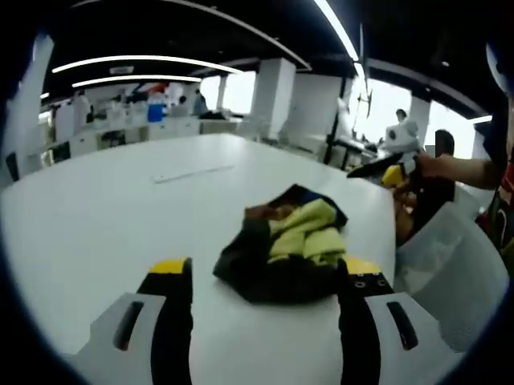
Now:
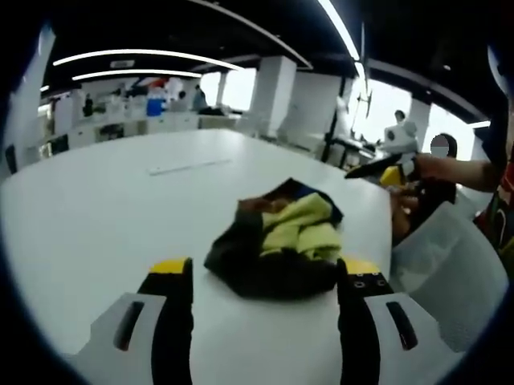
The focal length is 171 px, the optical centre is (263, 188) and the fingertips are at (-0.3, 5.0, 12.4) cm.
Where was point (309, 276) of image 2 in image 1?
[315, 281]
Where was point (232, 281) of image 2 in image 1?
[240, 287]
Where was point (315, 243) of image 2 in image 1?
[321, 248]
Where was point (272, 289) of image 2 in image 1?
[280, 295]
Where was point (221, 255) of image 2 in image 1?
[230, 263]
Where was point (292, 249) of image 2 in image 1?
[299, 254]
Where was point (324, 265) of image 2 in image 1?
[330, 270]
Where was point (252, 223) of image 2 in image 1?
[260, 231]
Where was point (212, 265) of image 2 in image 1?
[221, 272]
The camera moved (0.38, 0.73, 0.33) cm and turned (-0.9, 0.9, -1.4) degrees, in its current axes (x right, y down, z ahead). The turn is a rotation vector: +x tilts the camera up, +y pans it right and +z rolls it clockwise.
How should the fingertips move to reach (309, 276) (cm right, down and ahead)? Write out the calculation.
Same point in image 1: (315, 281)
Lens distortion: too large to triangulate
Depth ≈ 18.2 cm
Right of the camera ≈ 5.6 cm
Down from the camera ≈ 10.7 cm
Offset = (right, down, depth) - fingertips = (5.6, 10.7, 18.2) - (-0.3, 5.0, 12.4) = (5.9, 5.7, 5.8) cm
Is that point where the fingertips would close? no
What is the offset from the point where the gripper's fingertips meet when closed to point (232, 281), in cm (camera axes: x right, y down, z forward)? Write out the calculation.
Same point in image 1: (240, 287)
Lens distortion: too large to triangulate
Depth ≈ 18.2 cm
Right of the camera ≈ -3.7 cm
Down from the camera ≈ 11.2 cm
Offset = (right, down, depth) - fingertips = (-3.7, 11.2, 18.2) - (-0.3, 5.0, 12.4) = (-3.4, 6.2, 5.8) cm
Is that point where the fingertips would close? no
